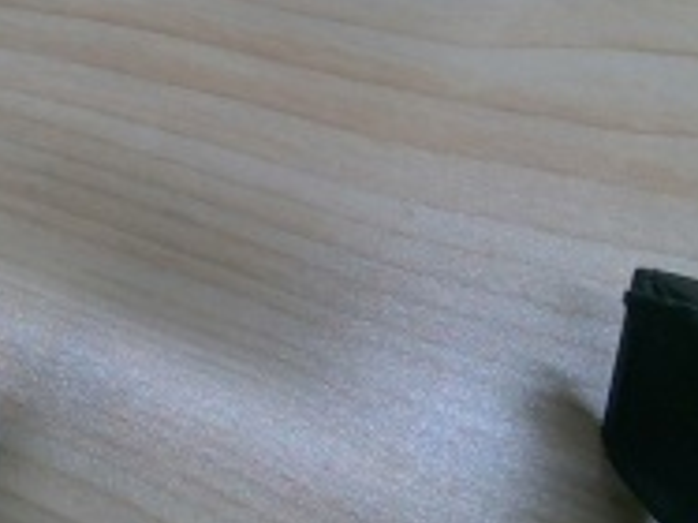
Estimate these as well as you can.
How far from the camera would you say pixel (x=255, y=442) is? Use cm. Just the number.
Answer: 10.1
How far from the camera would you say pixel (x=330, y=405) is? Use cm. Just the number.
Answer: 10.5
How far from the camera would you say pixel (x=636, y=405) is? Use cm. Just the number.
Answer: 8.9
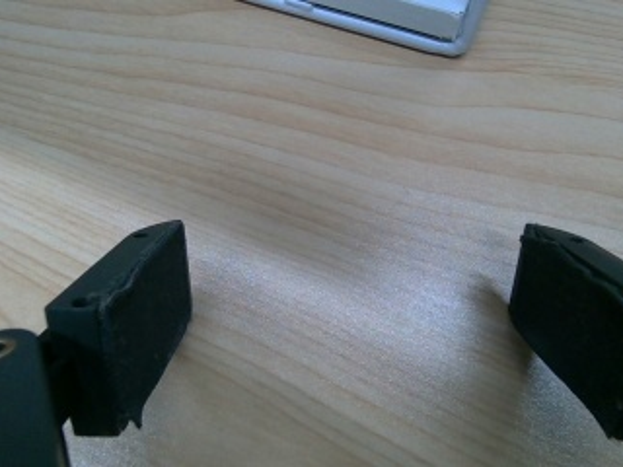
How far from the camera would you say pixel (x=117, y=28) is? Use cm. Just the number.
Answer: 15.0
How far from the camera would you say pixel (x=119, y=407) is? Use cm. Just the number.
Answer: 6.4
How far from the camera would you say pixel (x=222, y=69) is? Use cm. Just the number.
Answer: 14.1
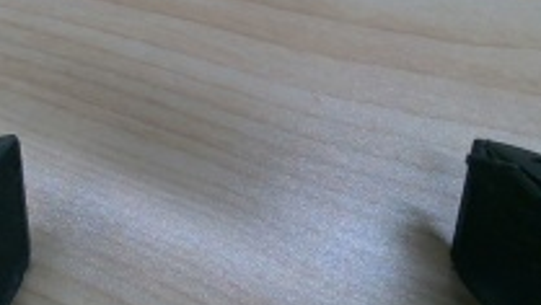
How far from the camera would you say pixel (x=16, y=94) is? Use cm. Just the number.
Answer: 11.3
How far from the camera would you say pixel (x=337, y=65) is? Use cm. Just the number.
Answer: 12.5
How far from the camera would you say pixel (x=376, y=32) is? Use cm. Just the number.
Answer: 13.1
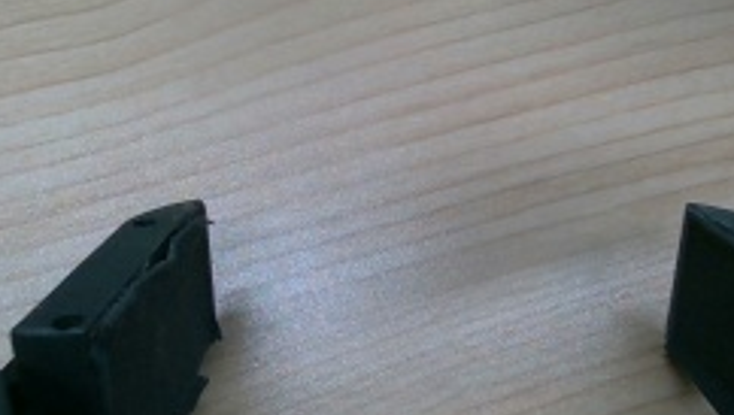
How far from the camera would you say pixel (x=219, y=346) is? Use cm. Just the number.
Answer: 10.5
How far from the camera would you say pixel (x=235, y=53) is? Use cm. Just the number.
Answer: 13.4
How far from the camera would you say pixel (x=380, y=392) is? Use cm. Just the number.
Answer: 10.1
